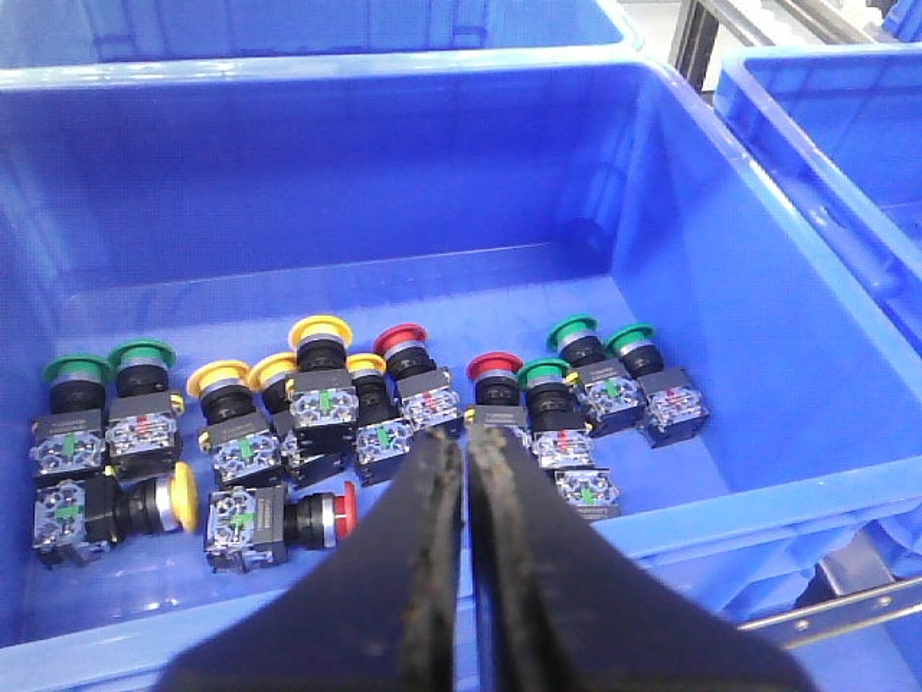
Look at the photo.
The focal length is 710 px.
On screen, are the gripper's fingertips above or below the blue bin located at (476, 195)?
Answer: below
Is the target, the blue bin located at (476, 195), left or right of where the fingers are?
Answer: right
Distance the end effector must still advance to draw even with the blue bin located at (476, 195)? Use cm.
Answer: 42.0
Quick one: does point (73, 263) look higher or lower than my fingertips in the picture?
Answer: higher
